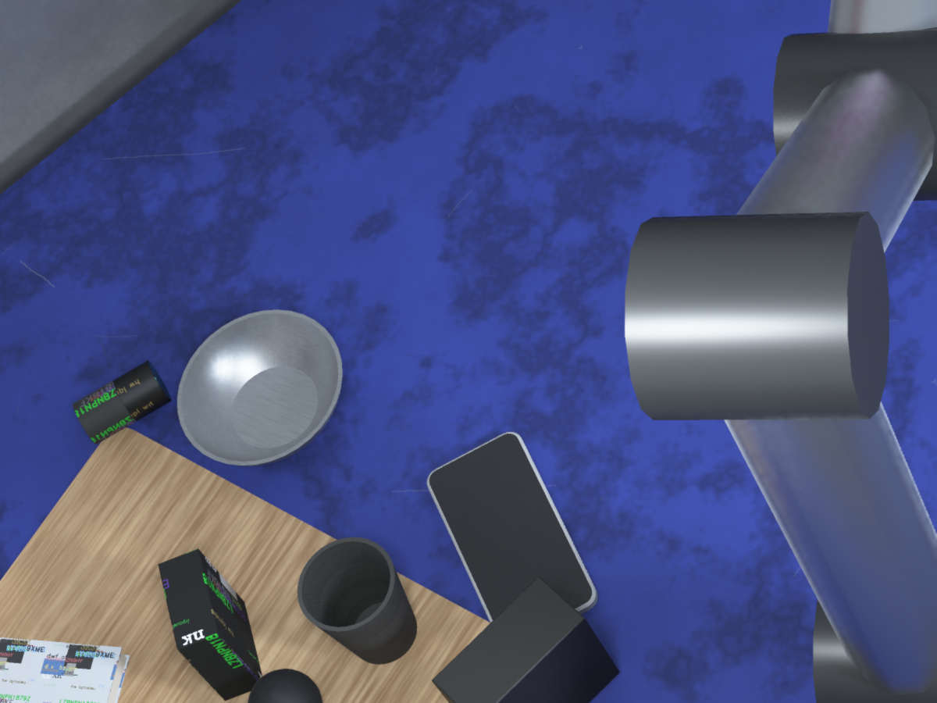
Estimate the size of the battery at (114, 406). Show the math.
Real span ~ 6.3 cm
Opposite edges: (82, 425), (161, 379)
Span in pixels = sqrt((161 - 82)**2 + (425 - 379)**2) = 91 px
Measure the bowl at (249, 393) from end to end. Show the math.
Real span ~ 12.0 cm
Opposite edges: (182, 427), (338, 349)
Span in pixels = sqrt((338 - 182)**2 + (427 - 349)**2) = 174 px
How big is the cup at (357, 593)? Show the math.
Real span ~ 8.7 cm
Opposite edges: (310, 558), (415, 635)
Span in pixels = sqrt((415 - 310)**2 + (635 - 558)**2) = 130 px
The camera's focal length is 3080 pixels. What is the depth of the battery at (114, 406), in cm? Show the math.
Depth = focal length * real span / span in pixels = 3080 * 6.3 / 91 = 213.2 cm
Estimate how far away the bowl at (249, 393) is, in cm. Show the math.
Depth = focal length * real span / span in pixels = 3080 * 12.0 / 174 = 212.4 cm
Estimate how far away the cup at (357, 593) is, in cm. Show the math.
Depth = focal length * real span / span in pixels = 3080 * 8.7 / 130 = 206.1 cm
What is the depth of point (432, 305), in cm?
213.9
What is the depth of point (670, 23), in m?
2.195
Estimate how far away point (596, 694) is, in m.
1.953
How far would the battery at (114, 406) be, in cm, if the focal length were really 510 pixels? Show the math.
Depth = focal length * real span / span in pixels = 510 * 6.3 / 91 = 35.3 cm
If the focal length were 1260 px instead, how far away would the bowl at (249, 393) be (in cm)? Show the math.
Depth = focal length * real span / span in pixels = 1260 * 12.0 / 174 = 86.9 cm
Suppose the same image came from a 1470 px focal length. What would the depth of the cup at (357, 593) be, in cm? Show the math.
Depth = focal length * real span / span in pixels = 1470 * 8.7 / 130 = 98.4 cm
